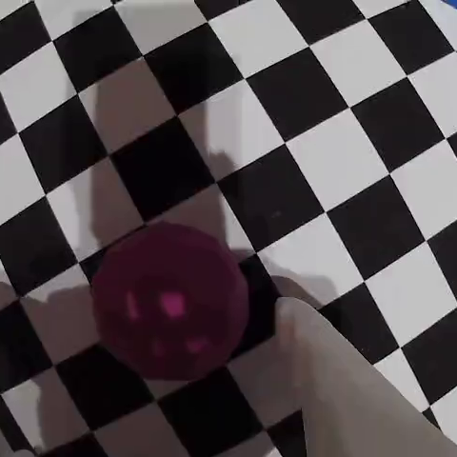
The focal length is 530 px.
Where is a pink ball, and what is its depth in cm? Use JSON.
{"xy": [171, 308], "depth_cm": 10.1}
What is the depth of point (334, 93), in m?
0.133
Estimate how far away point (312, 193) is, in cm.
13.0
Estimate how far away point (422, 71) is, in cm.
13.3
